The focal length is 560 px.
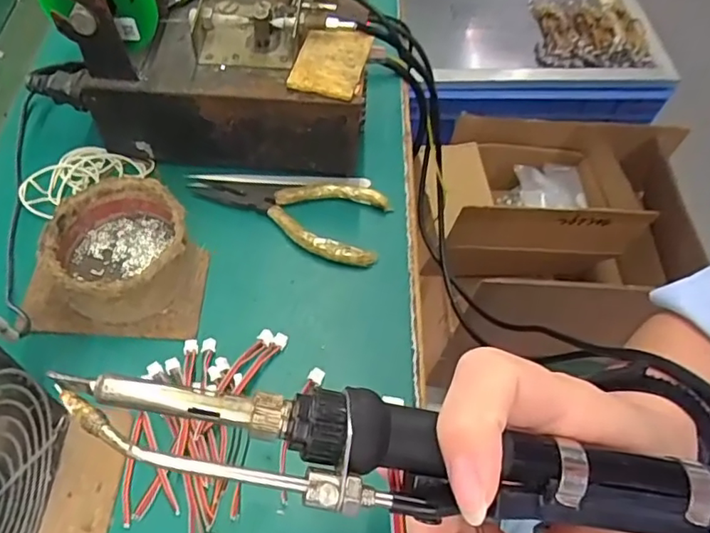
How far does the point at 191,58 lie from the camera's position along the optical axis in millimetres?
350

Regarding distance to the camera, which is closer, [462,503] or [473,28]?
[462,503]

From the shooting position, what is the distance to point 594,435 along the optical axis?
0.172m

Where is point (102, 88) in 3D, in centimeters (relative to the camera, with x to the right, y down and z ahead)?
(-16.1, -11.3, 34.0)

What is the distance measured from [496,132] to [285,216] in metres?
0.705

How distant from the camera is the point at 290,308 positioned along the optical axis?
0.343 meters

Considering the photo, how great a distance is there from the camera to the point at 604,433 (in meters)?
0.173

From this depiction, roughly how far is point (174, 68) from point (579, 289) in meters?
0.641

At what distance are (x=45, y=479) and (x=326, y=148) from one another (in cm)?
25.7

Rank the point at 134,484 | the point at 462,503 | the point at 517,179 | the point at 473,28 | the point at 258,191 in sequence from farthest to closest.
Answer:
1. the point at 473,28
2. the point at 517,179
3. the point at 258,191
4. the point at 134,484
5. the point at 462,503

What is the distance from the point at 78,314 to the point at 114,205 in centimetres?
7.7

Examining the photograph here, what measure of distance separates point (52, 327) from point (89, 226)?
7.1 centimetres

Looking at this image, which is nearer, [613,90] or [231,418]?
[231,418]

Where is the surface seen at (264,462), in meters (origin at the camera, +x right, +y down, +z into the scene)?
(-0.049, 0.104, 0.296)

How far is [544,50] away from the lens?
3.689 ft

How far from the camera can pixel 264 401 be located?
5.91 inches

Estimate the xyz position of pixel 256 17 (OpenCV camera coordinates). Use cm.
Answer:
(-6.4, -15.8, 35.2)

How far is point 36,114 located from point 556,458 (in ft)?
1.376

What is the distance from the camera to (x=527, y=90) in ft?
3.486

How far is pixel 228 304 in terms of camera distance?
339 mm

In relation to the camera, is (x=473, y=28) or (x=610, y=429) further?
(x=473, y=28)

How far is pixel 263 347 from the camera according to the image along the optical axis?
0.323 m

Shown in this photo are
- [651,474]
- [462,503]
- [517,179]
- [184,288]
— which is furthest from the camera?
[517,179]
